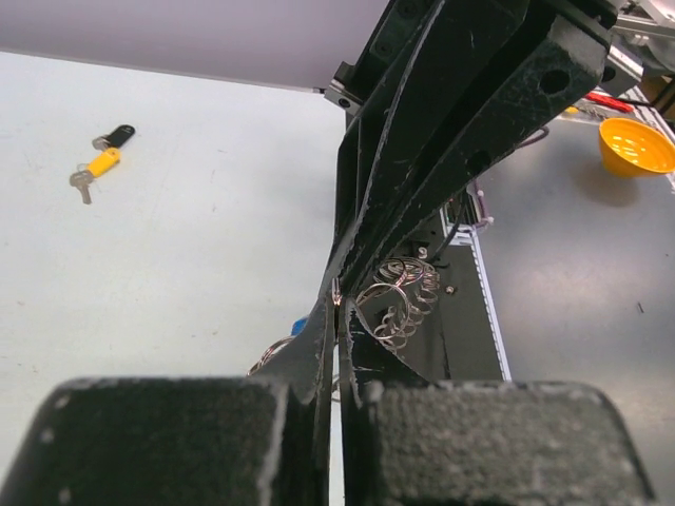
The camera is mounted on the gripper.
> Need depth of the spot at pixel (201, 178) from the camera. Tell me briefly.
Roughly 0.526 metres from the viewpoint.
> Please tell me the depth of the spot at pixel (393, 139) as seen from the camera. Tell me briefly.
0.142 metres or so.
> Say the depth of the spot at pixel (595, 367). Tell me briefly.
Its depth is about 0.448 metres.
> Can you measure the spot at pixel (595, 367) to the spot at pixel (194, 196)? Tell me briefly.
Straight line: 0.503 metres.
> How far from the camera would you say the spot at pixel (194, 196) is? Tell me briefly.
0.507 metres or so.
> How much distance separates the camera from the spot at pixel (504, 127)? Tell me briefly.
Looks like 0.134 metres.
